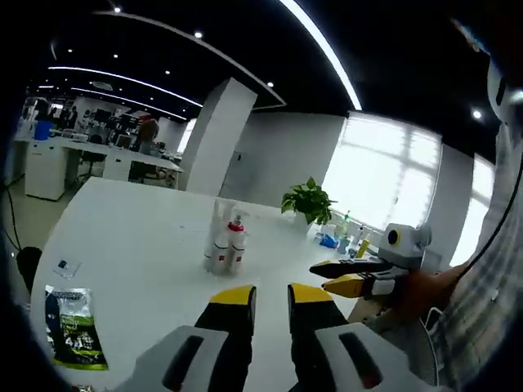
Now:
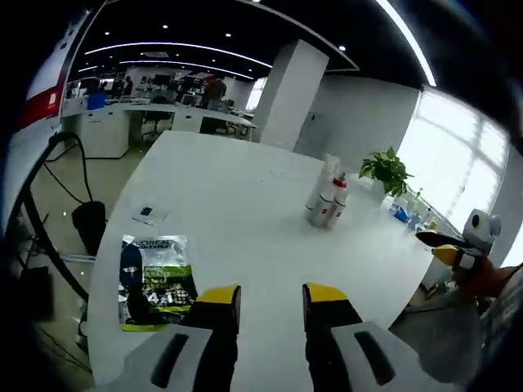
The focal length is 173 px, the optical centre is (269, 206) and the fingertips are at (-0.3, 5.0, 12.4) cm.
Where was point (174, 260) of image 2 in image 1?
[81, 311]
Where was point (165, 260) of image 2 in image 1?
[75, 311]
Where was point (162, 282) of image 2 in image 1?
[74, 329]
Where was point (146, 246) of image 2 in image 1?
[62, 296]
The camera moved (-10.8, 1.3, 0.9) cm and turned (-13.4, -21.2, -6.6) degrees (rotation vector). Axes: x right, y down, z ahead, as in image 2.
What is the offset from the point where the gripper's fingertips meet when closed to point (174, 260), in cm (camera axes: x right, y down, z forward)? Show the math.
Match in image 1: (81, 311)
Lens distortion: too large to triangulate
Depth by eye ≈ 22.6 cm
Right of the camera ≈ -14.5 cm
Down from the camera ≈ 8.3 cm
Offset = (right, down, depth) - fingertips = (-14.5, 8.3, 22.6) - (-0.3, 5.0, 12.4) = (-14.2, 3.3, 10.2) cm
Between the fingers? no
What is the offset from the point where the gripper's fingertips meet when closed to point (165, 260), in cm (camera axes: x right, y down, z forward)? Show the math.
Match in image 1: (75, 311)
Lens distortion: too large to triangulate
Depth by eye ≈ 21.7 cm
Right of the camera ≈ -15.7 cm
Down from the camera ≈ 8.3 cm
Offset = (right, down, depth) - fingertips = (-15.7, 8.3, 21.7) - (-0.3, 5.0, 12.4) = (-15.4, 3.3, 9.3) cm
Between the fingers? no
